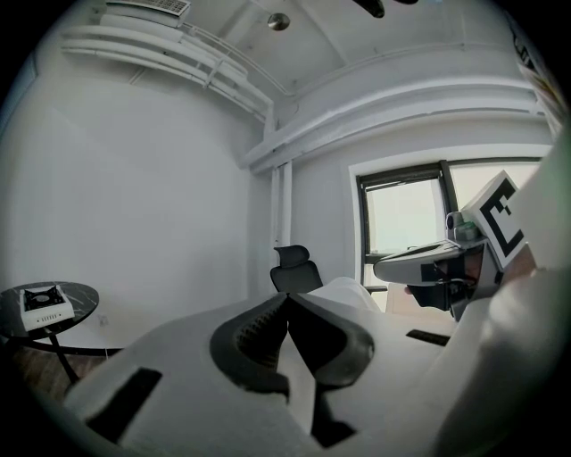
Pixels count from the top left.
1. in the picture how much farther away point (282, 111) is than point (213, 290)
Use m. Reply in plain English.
I'd say 0.42m.
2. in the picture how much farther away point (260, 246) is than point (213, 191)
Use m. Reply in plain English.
I'd say 0.45m.
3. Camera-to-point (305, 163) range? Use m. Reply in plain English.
I'd say 1.56m.
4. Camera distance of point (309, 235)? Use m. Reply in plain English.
That's 1.45m.
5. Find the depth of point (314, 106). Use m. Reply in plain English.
1.33m.
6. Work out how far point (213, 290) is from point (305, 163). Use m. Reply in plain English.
Close to 1.80m.
